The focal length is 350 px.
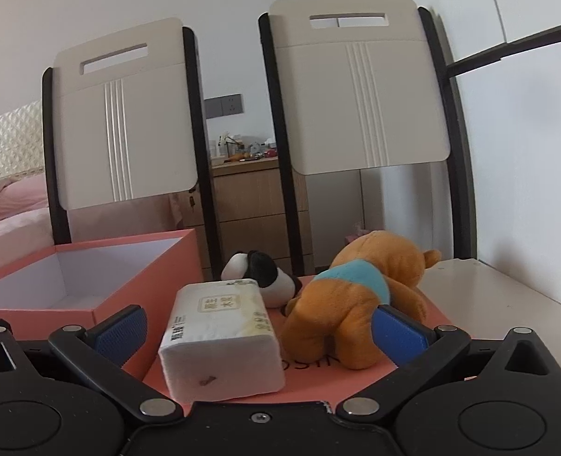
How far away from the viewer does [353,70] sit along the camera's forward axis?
0.54 metres

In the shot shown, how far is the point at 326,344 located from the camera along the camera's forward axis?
0.28m

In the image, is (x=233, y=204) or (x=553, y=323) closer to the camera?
(x=553, y=323)

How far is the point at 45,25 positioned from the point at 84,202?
1.41 metres

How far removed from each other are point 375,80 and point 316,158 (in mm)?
175

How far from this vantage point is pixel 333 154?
550 mm

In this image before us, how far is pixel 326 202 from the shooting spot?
1434 millimetres

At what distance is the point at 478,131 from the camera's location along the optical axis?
498 millimetres

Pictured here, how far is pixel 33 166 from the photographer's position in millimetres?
1245

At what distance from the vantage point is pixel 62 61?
1.732 ft

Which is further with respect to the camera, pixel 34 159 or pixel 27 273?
pixel 34 159

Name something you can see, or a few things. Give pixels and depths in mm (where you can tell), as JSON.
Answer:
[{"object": "flat coral lid", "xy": [434, 320]}, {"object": "orange plush bear", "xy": [355, 306], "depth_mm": 259}, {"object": "pale tabletop", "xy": [513, 306], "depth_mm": 357}, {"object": "black-and-white plush toy", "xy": [262, 278]}, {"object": "tissue pack", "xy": [221, 339], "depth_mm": 226}]

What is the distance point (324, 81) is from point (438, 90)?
209mm

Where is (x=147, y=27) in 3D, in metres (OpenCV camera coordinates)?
(-0.242, -0.372, 0.528)

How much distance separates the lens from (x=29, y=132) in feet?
4.01

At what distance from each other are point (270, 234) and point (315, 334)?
785 mm

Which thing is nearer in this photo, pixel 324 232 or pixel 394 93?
pixel 394 93

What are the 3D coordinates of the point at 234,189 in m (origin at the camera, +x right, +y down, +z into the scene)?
(-0.134, -0.113, 1.016)
